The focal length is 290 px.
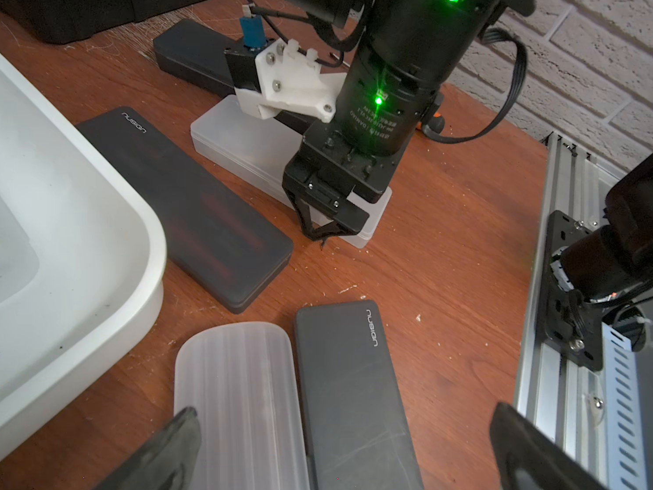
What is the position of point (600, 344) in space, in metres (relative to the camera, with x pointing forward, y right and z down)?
(0.292, 0.292, 0.099)

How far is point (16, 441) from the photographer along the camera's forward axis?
14.7cm

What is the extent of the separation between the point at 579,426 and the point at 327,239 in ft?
0.936

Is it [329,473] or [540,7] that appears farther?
[540,7]

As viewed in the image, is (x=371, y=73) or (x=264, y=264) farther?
(x=264, y=264)

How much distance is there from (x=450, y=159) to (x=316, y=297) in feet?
0.916

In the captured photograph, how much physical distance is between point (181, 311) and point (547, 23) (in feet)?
2.033

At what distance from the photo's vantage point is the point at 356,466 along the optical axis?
18.1cm

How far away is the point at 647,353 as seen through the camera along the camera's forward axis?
12.31 inches

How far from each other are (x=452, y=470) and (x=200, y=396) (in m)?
0.189

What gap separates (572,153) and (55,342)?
71.7cm

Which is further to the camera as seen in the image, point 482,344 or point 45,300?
point 482,344

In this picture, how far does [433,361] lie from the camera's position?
0.253 m

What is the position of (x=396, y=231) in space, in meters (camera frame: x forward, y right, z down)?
(0.314, 0.076, -0.014)

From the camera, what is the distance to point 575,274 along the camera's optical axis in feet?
1.018

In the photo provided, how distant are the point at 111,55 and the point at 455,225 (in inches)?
16.56

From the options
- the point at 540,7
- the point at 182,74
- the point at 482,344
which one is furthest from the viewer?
the point at 540,7

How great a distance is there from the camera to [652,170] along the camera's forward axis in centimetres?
24.0

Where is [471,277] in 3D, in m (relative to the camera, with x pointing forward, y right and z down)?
(0.308, 0.157, 0.033)

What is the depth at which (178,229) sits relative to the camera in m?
0.239

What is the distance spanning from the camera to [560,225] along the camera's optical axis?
1.220 feet

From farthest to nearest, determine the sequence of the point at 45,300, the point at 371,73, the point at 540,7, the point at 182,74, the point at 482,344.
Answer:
the point at 540,7
the point at 182,74
the point at 482,344
the point at 45,300
the point at 371,73

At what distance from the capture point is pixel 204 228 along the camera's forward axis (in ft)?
0.795
